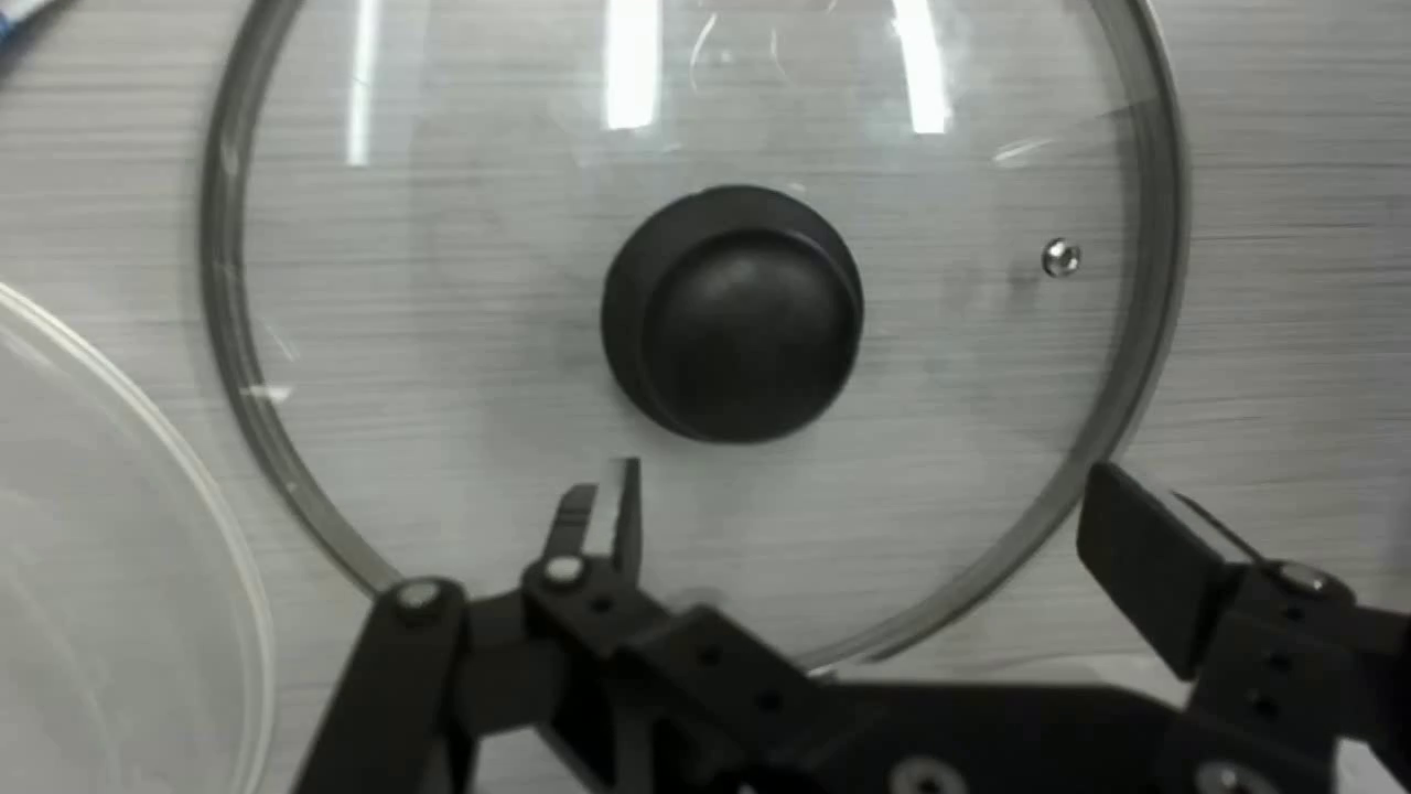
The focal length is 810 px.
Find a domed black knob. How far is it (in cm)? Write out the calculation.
Position in the image: (732, 296)
Endpoints: (602, 314), (862, 314)
Apparent span = 862 - 602 = 260 px
Actual span: about 5.3 cm
Distance from the camera = focal length * actual span / apparent span = 810 * 5.3 / 260 = 16.5 cm
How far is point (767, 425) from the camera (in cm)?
16.7
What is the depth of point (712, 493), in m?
0.226
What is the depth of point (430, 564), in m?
0.224
